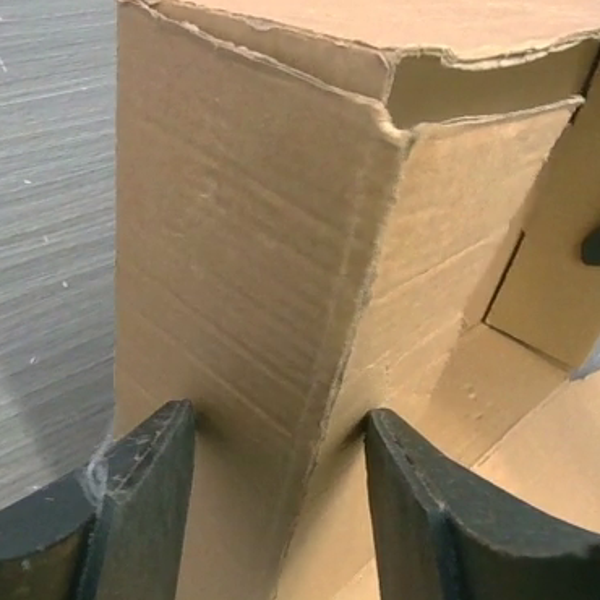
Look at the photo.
- the cardboard @ <367, 175> observed depth: 0.098 m
- the cardboard @ <367, 175> L/R: right
